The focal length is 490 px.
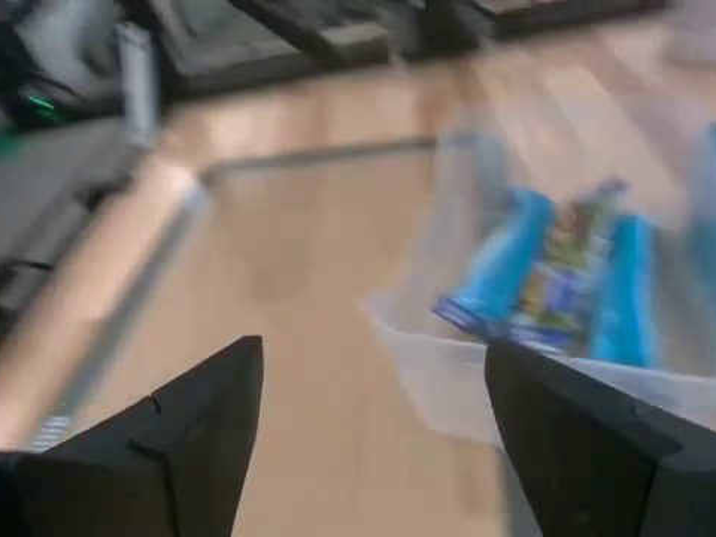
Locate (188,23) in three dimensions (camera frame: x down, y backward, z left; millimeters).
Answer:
(-352, -679, 243)

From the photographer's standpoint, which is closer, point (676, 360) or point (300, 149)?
point (676, 360)

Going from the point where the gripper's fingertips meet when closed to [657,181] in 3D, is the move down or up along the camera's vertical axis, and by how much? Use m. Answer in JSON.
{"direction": "up", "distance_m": 0.080}

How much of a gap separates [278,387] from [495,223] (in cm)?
18.7

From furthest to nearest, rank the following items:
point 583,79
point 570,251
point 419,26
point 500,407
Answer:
point 419,26, point 583,79, point 570,251, point 500,407

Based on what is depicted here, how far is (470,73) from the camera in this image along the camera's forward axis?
0.556m

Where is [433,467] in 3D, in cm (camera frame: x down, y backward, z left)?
(9.4, -23.0, -3.5)

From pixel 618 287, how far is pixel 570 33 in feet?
1.502

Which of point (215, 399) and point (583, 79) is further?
point (583, 79)

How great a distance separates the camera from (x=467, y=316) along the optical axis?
26.0 cm

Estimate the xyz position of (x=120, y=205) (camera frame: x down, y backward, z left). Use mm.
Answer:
(-64, -478, 242)

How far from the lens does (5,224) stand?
49.3 cm

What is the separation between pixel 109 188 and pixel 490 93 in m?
0.410

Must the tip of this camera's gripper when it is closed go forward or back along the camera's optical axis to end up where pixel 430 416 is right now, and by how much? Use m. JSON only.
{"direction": "forward", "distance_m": 0.127}

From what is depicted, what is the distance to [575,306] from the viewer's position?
24.8 centimetres

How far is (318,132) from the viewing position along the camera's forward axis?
0.519 metres

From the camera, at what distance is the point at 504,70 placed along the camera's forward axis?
1.789 feet

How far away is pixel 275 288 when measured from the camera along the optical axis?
13.49 inches

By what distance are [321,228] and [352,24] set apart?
0.403m

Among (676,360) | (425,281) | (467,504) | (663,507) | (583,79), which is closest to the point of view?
(663,507)

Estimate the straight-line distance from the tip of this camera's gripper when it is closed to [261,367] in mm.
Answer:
26

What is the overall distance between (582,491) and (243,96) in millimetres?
650

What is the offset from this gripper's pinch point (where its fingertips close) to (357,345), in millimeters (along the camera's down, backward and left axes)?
(27, -182, 5)

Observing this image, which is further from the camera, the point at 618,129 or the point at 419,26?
the point at 419,26

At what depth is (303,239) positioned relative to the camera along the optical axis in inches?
14.92

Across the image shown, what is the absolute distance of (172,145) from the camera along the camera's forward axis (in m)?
0.564
